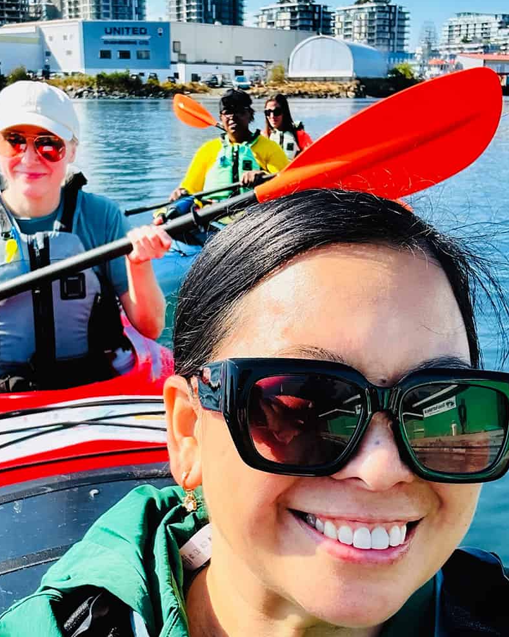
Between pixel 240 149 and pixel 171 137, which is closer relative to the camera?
pixel 240 149

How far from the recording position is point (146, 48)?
255 feet

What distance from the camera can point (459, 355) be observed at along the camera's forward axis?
0.96 meters

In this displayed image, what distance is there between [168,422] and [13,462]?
149 centimetres

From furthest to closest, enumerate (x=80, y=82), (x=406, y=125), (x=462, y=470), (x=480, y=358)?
(x=80, y=82), (x=406, y=125), (x=480, y=358), (x=462, y=470)

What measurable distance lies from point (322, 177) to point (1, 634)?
766mm

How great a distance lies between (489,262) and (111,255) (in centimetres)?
184

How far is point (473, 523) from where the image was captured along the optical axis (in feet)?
14.2

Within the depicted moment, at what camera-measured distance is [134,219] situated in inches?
474

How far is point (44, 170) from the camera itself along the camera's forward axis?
10.3 ft

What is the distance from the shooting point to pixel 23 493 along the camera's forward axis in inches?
85.2

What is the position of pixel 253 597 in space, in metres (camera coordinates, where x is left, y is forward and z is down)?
(0.00, 1.00, 0.35)

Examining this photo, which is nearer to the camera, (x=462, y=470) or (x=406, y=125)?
(x=462, y=470)

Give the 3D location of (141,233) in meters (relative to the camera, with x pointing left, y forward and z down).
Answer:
(0.39, 2.76, -0.29)

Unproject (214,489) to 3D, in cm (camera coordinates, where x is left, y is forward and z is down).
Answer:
(5, 98, 21)

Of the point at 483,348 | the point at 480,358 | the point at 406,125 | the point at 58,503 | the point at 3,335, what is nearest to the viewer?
the point at 480,358

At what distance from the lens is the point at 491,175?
1748 cm

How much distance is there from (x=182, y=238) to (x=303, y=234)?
608 cm

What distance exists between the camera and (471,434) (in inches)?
36.7

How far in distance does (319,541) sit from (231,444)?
0.50ft

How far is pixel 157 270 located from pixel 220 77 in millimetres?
74029

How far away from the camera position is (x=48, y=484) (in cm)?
222

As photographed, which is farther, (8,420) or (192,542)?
(8,420)
